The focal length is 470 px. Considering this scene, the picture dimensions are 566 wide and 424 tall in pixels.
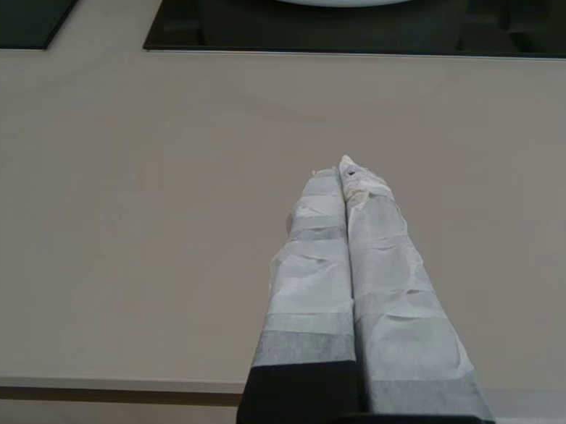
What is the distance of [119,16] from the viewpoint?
1.322ft

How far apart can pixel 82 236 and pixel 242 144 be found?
0.110m

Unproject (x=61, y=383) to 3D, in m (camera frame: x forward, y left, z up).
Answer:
(0.218, 0.101, -0.078)

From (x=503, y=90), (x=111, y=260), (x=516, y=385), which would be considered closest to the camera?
(x=516, y=385)

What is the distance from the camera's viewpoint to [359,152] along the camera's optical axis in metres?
0.296

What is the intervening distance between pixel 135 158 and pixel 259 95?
0.315ft

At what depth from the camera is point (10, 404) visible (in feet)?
0.708

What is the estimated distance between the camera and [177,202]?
27.8 centimetres

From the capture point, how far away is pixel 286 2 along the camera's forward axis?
399mm

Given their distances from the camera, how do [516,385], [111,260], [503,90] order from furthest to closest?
1. [503,90]
2. [111,260]
3. [516,385]

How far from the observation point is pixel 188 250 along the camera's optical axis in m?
0.257

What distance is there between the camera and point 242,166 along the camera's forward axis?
0.957ft

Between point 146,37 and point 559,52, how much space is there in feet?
1.062

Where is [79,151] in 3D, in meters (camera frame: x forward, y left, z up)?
(0.308, 0.132, 0.039)

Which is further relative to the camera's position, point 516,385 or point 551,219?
point 551,219

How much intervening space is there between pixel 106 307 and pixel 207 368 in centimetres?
6.3

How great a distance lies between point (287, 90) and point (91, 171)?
0.142m

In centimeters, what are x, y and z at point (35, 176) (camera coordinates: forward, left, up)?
(29.7, 15.4, 2.2)

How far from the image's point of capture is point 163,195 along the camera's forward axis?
28.2 centimetres

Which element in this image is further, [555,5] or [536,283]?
[555,5]

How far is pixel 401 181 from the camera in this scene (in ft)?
0.915

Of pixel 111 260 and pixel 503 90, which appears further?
pixel 503 90
